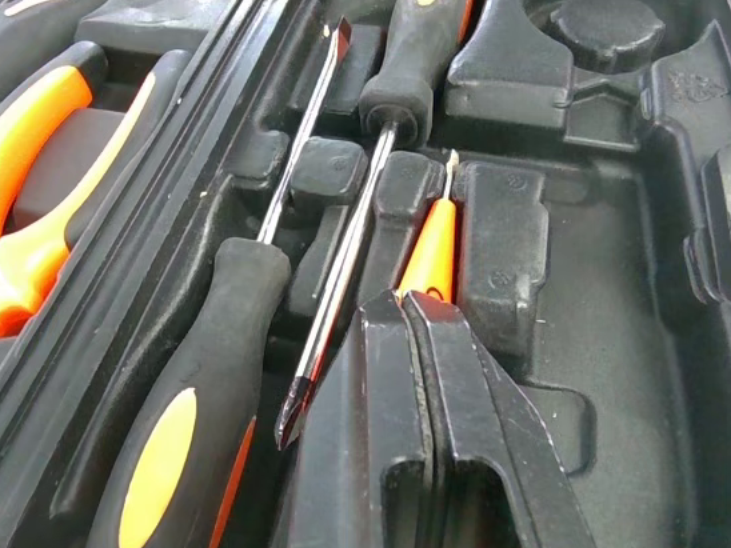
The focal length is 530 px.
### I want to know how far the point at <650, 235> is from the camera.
14.4 centimeters

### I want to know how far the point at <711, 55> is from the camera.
15.5 centimeters

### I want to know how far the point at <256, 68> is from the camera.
15.8 centimeters

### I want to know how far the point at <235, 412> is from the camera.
10.8 centimeters

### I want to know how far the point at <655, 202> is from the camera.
14.5 centimeters

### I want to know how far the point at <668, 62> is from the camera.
15.6 centimeters

